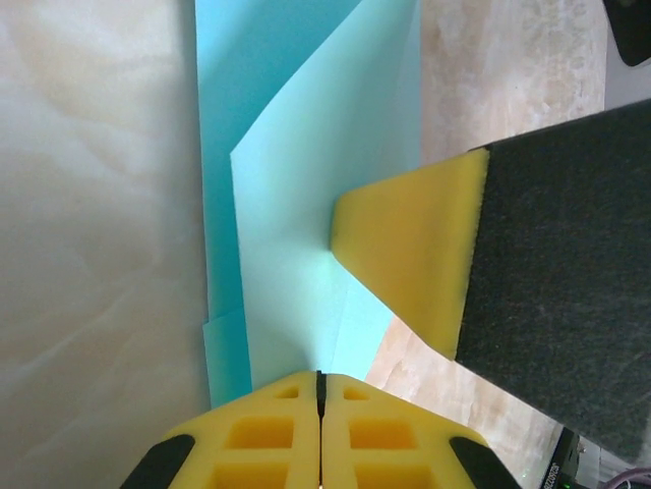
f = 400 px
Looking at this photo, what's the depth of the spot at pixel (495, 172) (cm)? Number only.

6.1

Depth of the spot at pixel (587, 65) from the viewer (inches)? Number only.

13.8

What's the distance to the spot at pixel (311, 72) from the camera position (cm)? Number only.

10.1

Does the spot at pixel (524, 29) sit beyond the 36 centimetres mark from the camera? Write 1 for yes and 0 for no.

0

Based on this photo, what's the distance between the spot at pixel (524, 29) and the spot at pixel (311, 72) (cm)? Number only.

18.9

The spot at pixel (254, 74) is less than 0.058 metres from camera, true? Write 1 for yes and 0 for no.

0

